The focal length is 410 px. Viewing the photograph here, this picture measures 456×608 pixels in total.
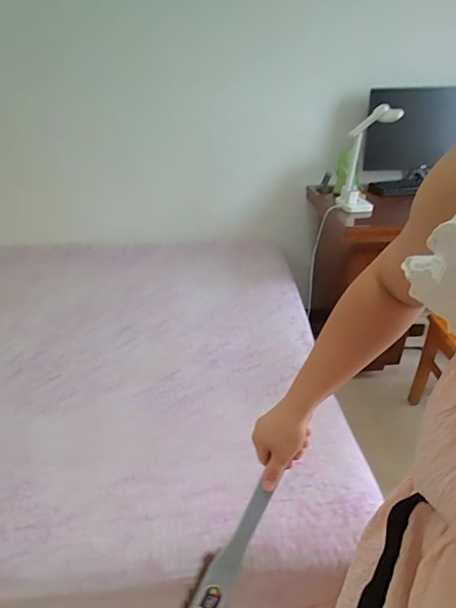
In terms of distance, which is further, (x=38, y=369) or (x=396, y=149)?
(x=396, y=149)

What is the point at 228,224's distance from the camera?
189.1cm

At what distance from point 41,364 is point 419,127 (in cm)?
173.2

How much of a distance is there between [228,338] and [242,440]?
449 millimetres

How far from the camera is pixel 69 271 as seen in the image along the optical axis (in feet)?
5.67

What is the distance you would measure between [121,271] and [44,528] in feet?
3.83

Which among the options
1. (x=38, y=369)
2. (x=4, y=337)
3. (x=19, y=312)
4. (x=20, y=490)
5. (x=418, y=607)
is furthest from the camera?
(x=19, y=312)

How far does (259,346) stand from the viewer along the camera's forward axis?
129.4 cm

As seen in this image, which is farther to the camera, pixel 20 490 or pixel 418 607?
pixel 20 490

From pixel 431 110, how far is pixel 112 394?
167.4 cm

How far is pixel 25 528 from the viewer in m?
0.77

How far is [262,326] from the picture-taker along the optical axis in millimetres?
1404

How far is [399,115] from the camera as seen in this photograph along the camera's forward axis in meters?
1.36

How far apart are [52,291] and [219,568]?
133.7 centimetres

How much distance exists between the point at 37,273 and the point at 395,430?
5.604 ft

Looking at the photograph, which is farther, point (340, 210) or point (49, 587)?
point (340, 210)

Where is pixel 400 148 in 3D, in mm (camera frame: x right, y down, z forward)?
(749, -675, 1763)

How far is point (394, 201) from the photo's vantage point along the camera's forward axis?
1650 millimetres

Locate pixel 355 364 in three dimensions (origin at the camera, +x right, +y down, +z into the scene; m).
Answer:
(0.152, 0.072, 0.487)

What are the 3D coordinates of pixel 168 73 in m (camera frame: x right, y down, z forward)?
(-0.108, -0.421, 0.744)

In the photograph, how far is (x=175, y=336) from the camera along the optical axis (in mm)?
1340

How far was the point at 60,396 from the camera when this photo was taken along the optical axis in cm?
112.2

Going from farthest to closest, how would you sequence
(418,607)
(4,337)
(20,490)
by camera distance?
1. (4,337)
2. (20,490)
3. (418,607)
